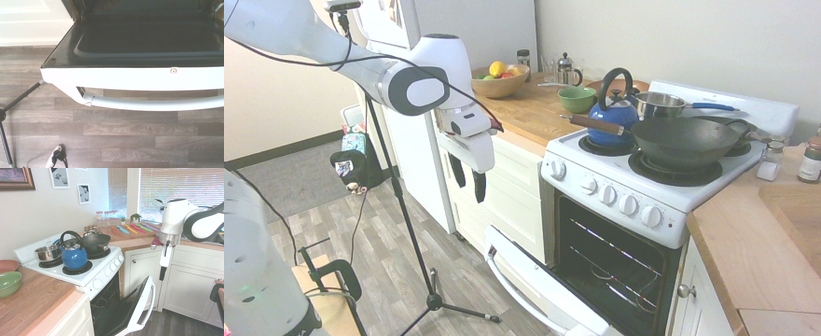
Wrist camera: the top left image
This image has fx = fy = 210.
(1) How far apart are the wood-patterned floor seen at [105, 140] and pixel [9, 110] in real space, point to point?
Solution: 53.8 centimetres
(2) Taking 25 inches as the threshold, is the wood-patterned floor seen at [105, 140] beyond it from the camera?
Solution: Yes
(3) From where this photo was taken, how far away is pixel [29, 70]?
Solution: 118.4 centimetres
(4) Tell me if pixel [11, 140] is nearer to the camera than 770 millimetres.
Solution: No
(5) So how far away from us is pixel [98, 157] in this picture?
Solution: 111.9 centimetres
